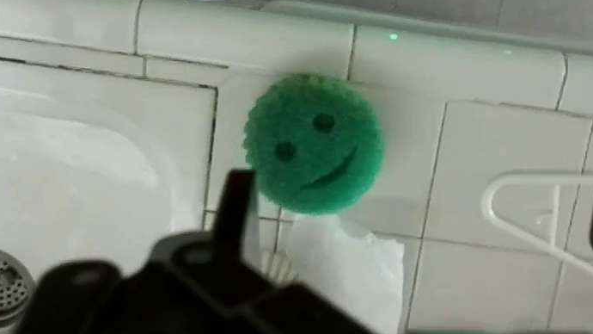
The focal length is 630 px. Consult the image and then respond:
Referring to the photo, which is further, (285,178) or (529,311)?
(529,311)

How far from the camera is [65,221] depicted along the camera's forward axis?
69.4 cm

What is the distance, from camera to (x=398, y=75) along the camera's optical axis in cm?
45.3

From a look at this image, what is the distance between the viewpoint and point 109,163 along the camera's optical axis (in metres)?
0.665

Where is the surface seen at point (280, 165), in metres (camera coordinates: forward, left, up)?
(0.433, 0.011, 0.001)

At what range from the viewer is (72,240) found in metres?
0.700

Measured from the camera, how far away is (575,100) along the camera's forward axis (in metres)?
0.459

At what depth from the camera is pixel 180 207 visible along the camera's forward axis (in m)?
0.480

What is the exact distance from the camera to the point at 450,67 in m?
0.451

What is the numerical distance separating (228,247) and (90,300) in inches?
1.16

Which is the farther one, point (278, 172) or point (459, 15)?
point (459, 15)

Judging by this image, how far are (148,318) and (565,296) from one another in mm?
463

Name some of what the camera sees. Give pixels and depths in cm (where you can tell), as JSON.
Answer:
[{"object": "white hanger", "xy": [525, 180]}, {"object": "sink", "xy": [15, 155], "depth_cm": 67.2}, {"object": "white paper towel", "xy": [349, 272], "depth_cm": 46.2}]

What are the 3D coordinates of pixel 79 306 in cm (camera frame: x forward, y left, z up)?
(10.3, 3.4, -2.2)

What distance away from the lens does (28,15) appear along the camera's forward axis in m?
0.444

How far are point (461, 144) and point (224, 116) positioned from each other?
17.7 centimetres

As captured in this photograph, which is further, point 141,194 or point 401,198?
point 141,194

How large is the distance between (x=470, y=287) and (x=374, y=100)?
0.554 ft
